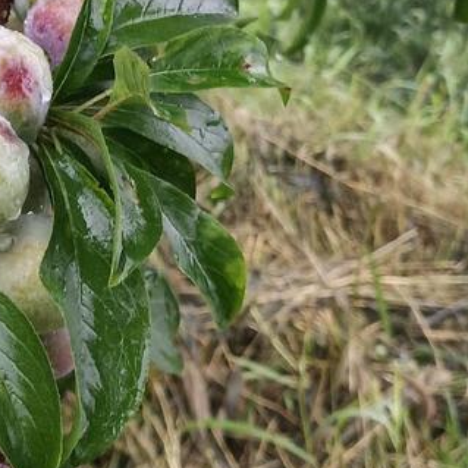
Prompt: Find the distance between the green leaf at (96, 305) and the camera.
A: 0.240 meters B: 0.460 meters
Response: B

